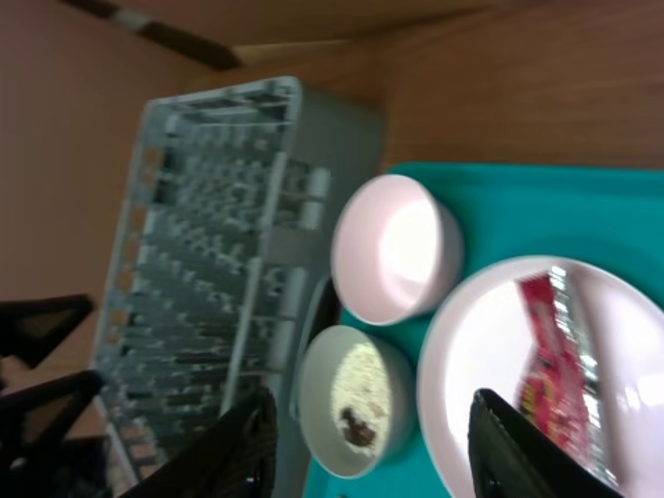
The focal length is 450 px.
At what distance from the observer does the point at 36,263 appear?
863 mm

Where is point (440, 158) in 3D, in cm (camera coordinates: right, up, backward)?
(9.6, 8.0, -38.7)

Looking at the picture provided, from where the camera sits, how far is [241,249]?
594 millimetres

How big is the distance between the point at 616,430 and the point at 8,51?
3.213 feet

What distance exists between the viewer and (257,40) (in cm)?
68.0

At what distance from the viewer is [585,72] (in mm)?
295

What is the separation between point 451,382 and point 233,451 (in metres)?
0.294

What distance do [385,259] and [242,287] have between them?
240 mm

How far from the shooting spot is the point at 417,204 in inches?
14.64

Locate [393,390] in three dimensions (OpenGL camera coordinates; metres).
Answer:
(0.047, -0.106, -0.334)

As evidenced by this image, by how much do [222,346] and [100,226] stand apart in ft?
1.534

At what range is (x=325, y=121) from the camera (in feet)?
1.341

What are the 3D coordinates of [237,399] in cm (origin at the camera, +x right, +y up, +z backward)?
(-8.5, -13.6, -41.7)

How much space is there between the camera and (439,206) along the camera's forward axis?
0.328 metres

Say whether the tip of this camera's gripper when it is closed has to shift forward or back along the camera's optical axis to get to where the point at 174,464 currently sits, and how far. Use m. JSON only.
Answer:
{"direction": "back", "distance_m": 0.030}

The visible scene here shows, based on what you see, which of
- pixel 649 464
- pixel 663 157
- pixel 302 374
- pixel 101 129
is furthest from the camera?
pixel 101 129

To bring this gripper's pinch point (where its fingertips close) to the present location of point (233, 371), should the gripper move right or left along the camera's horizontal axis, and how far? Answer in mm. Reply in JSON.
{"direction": "left", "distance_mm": 96}

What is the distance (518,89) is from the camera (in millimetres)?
336

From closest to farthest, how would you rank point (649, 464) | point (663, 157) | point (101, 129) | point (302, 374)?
point (649, 464) < point (663, 157) < point (302, 374) < point (101, 129)

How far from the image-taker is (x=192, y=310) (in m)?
0.685

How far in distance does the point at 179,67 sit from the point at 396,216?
727 millimetres

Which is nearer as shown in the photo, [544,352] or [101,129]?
[544,352]

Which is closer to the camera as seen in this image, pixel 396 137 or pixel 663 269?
pixel 663 269

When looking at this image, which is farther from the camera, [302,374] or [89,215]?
[89,215]

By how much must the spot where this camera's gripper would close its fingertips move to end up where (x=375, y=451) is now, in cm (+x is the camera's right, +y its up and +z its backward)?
(2.9, -13.6, -28.0)

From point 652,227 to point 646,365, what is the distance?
80mm

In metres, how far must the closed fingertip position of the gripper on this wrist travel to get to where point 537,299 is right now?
0.215
